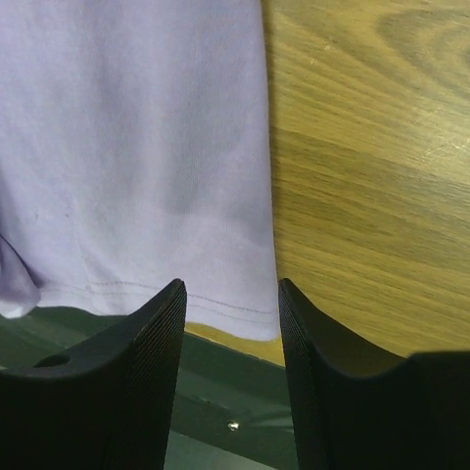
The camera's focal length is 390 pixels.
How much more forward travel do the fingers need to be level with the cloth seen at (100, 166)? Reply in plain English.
Along where the gripper points, the separation between its tips and the cloth is 0.058m.

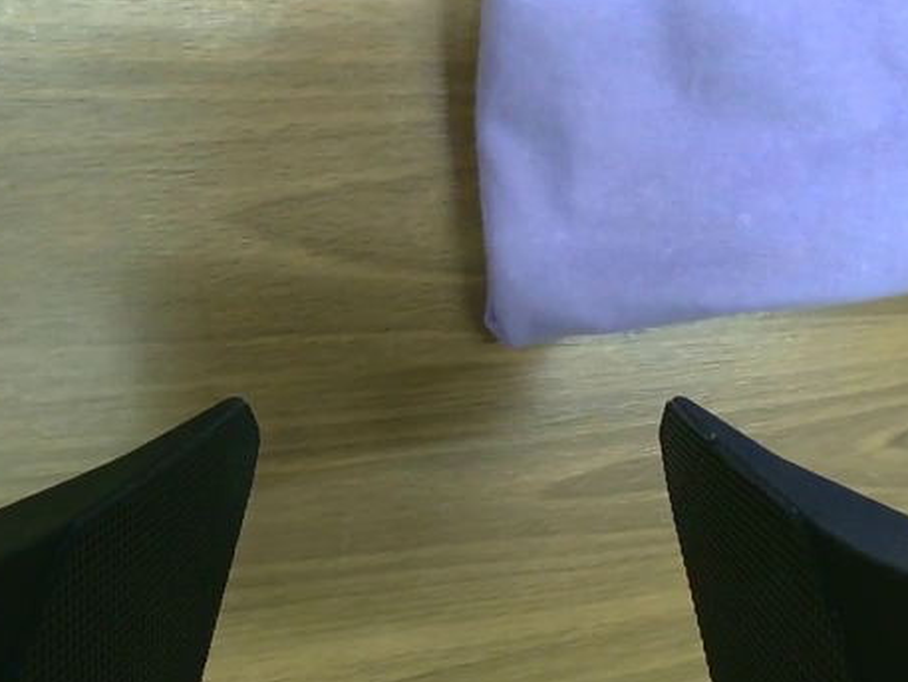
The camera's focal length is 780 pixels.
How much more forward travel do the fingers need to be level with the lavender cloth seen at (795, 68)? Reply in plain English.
Along where the gripper points, the separation between its tips and the lavender cloth is 0.060m.

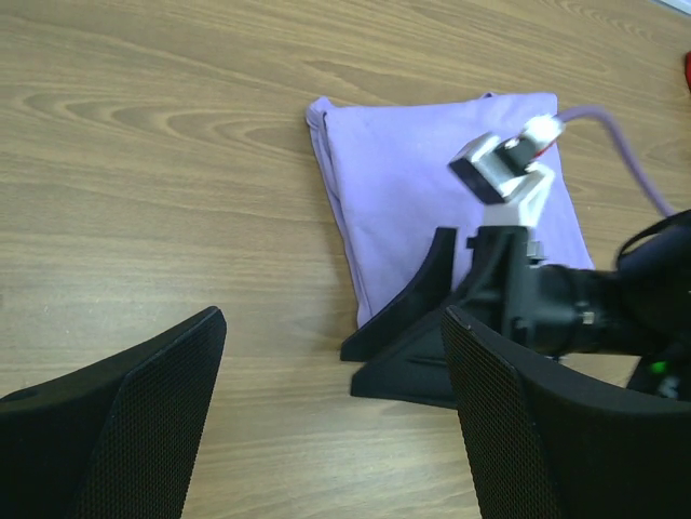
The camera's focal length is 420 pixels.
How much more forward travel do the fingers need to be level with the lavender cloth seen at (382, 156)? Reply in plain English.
Along where the gripper points, the separation between its tips and the lavender cloth is 0.208m.

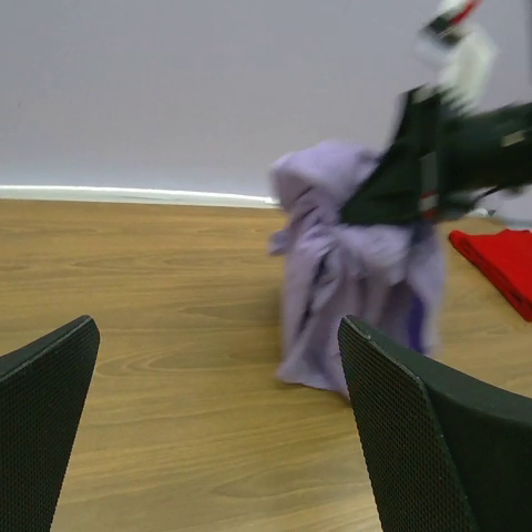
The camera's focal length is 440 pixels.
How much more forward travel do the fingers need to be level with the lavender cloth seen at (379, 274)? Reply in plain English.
Along where the gripper points, the separation between its tips and the lavender cloth is 0.143m.

